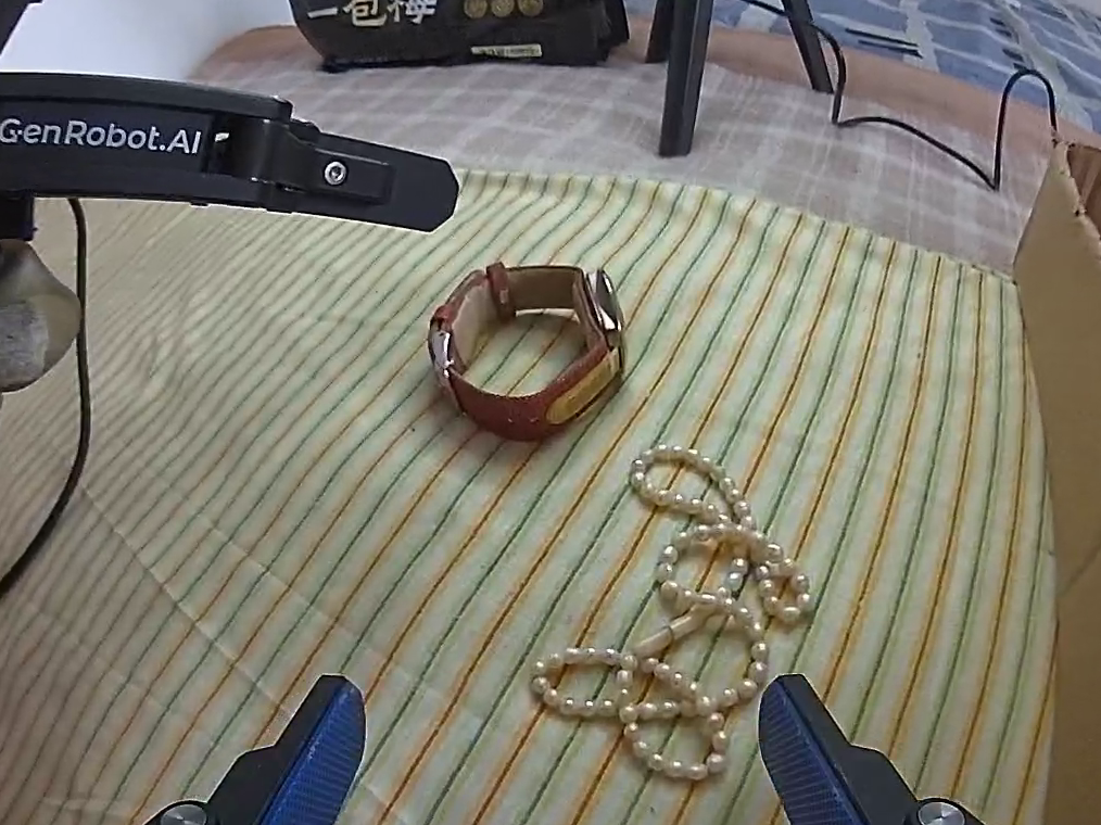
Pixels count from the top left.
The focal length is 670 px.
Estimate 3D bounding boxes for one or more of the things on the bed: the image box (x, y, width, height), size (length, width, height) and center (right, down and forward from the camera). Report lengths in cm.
brown leather watch: [429, 264, 195, 177], [6.0, 5.4, 1.8], [-0.7, -1.9, 19.3] cm

